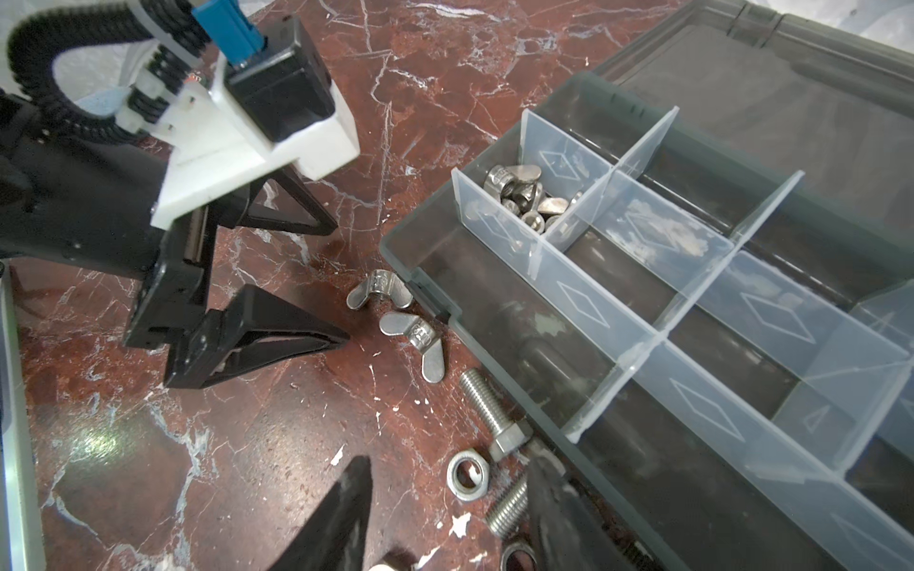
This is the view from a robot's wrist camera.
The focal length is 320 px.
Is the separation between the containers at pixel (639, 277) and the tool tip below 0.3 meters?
yes
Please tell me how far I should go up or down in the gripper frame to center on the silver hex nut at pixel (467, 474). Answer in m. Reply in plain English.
The gripper's vertical error to the silver hex nut at pixel (467, 474), expressed in its own frame, is 0.090 meters down.
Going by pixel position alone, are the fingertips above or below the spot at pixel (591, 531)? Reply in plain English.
In the image, the fingertips are above the spot at pixel (591, 531).
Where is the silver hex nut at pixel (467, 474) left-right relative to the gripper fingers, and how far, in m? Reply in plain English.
The arm's lateral step to align the jaws with the silver hex nut at pixel (467, 474) is 0.015 meters to the right.
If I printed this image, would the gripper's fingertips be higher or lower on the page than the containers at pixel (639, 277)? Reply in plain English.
In the image, the gripper's fingertips appear lower than the containers at pixel (639, 277).
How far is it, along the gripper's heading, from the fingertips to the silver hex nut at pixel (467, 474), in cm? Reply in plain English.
To be level with the silver hex nut at pixel (467, 474), the gripper must still advance 6.2 centimeters.
